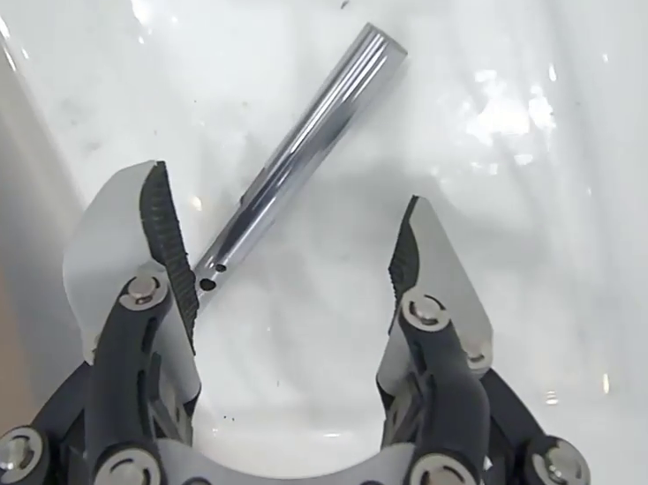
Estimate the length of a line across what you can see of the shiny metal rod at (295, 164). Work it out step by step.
Physical span ≈ 1.4 cm
Opposite edges: (275, 150), (311, 176)
Span in pixels = √((311 − 275)² + (176 − 150)²) = 44 px
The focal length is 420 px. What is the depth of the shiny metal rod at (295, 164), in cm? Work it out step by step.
Distance from the camera = focal length × physical span ÷ span in pixels = 420 × 1.4 ÷ 44 = 13.4 cm
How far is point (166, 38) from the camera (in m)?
0.140
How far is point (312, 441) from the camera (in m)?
0.179
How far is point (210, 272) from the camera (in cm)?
15.7
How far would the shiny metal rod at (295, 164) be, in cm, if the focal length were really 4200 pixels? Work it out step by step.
Distance from the camera = focal length × physical span ÷ span in pixels = 4200 × 1.4 ÷ 44 = 133.6 cm
